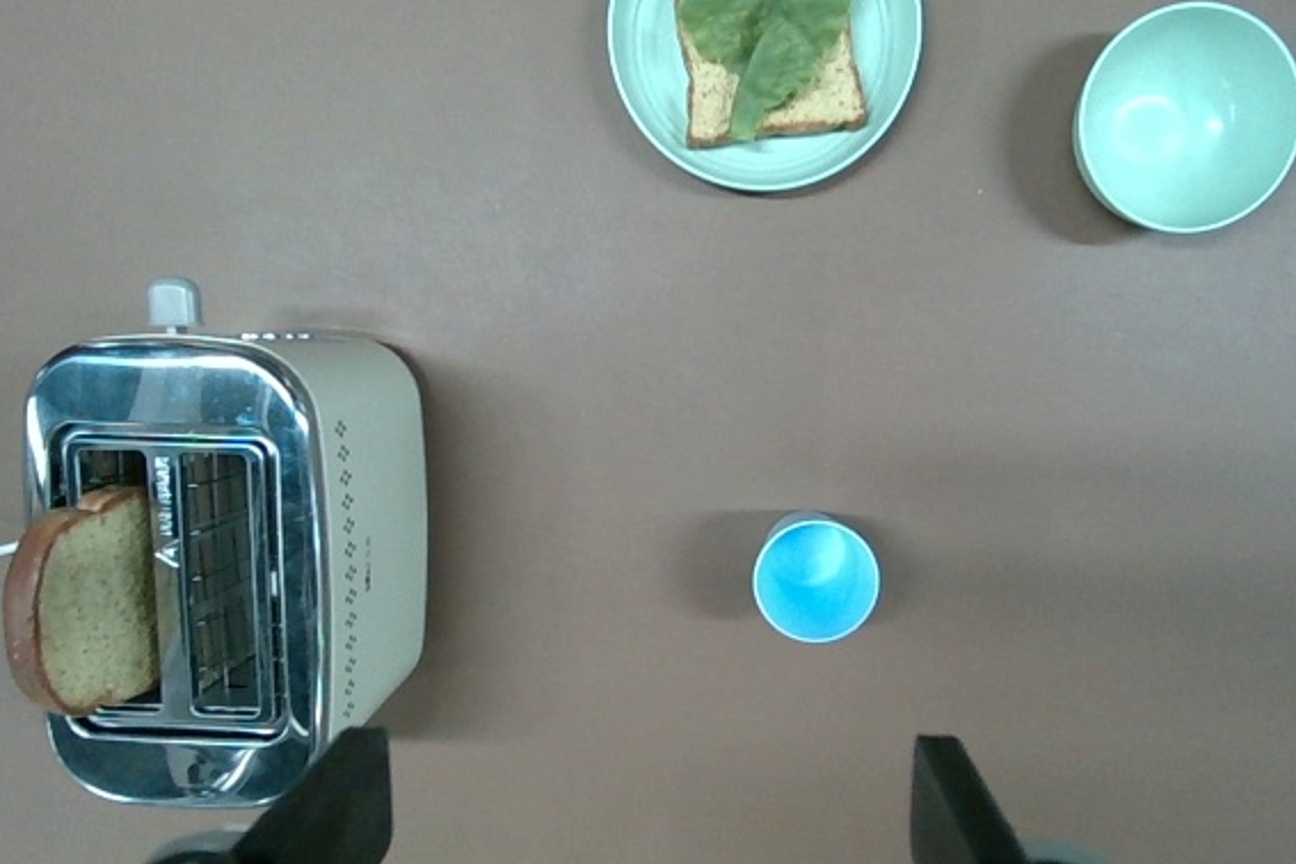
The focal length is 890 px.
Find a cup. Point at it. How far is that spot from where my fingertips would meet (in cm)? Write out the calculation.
Where the fingertips would meet: pixel (653, 783), depth ≈ 16.4 cm
Cup: pixel (817, 574), depth ≈ 61.2 cm
Forward = object depth - fingertip depth = 61.2 - 16.4 = 44.8 cm
Right of the fingertips ≈ 8.5 cm
Down from the fingertips ≈ 2.5 cm
Total distance = √(forward² + right² + down²) = √(44.8² + 8.5² + 2.5²) = 45.7 cm
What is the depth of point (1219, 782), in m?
0.64
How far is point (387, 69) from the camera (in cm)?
59.0
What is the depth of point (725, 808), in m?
0.65
